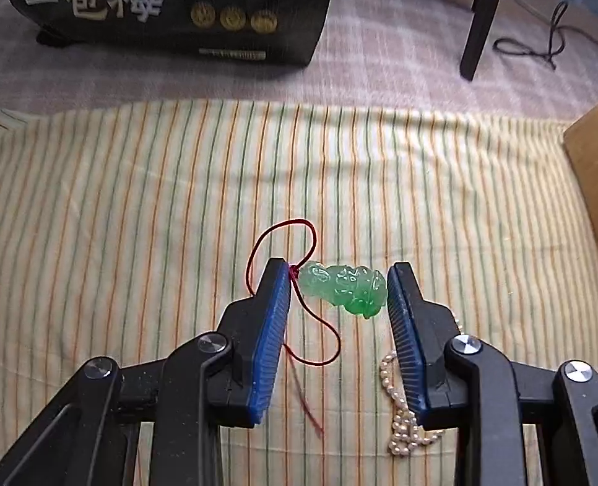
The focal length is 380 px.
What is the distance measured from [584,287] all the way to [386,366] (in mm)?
168

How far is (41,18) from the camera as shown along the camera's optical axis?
19.5 cm

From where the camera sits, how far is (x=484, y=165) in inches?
9.56

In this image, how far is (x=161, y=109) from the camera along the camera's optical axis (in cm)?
21.8

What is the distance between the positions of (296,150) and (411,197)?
0.076 metres

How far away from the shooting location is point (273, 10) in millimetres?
199

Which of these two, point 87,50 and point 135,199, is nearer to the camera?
point 135,199

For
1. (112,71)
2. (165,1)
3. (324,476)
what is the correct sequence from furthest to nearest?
1. (112,71)
2. (165,1)
3. (324,476)

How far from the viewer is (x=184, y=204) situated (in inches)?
8.03

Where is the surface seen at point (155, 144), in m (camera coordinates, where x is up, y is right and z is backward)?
(0.055, -0.087, -0.211)

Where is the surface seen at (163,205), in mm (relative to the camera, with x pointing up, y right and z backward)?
(19, -75, -202)

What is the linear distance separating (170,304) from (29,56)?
226 millimetres

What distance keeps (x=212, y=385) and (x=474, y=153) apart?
0.777 ft

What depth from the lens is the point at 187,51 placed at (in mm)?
230

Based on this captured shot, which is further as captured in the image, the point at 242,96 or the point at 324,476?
the point at 242,96

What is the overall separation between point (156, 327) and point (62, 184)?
0.328 ft

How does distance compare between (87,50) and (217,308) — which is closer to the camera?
(217,308)

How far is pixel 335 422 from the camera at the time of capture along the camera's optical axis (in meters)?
0.182

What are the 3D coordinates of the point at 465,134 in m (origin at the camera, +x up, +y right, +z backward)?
(0.075, 0.119, -0.246)

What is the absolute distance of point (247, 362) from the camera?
0.268 feet

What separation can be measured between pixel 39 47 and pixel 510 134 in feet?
1.258

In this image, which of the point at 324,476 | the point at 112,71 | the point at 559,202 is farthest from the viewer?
the point at 559,202

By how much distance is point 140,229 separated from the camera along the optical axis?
0.197 meters
